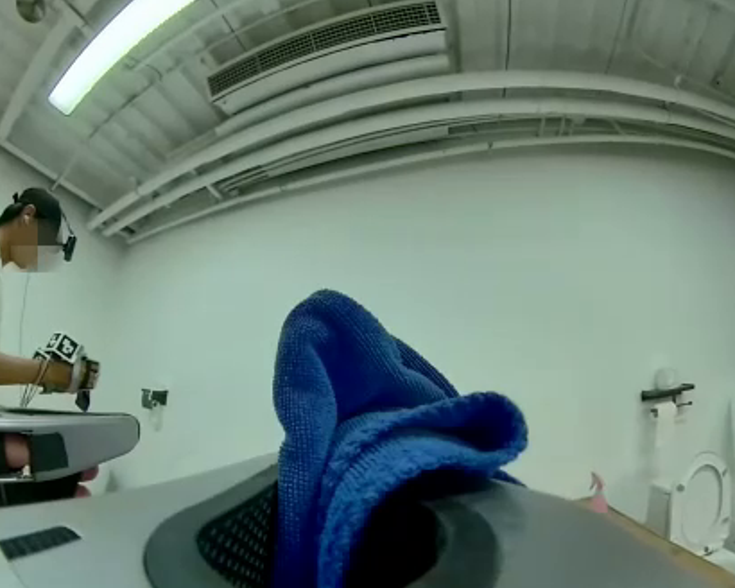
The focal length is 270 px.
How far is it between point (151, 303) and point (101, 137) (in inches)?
63.90

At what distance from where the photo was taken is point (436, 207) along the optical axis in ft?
5.43

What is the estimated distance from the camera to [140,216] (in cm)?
203.2

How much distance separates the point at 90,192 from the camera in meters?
1.90

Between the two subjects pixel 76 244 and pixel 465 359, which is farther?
pixel 76 244

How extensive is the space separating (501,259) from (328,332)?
1.54 meters

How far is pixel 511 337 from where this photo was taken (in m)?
1.26

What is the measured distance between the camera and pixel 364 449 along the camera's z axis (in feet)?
0.25

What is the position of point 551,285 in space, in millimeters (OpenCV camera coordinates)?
(960, -54, 1314)

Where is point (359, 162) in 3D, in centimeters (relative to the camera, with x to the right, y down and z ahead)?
(-3.9, -93.1, 183.3)

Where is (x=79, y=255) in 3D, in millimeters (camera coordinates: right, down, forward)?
(-2967, -486, 1899)

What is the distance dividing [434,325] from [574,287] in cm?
77.6

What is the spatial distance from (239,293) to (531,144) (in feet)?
7.23

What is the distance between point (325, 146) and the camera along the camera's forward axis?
5.819 feet

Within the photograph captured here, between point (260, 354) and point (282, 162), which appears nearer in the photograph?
point (260, 354)

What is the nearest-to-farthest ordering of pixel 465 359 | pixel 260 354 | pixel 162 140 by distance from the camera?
pixel 465 359, pixel 260 354, pixel 162 140

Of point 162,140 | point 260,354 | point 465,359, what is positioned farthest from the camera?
point 162,140

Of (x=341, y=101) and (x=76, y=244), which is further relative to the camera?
(x=76, y=244)

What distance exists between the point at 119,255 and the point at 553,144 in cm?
428.4

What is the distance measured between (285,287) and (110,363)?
6.821ft

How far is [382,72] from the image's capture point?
132.1 centimetres

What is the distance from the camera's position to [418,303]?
1.44 m

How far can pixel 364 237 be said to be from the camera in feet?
5.54
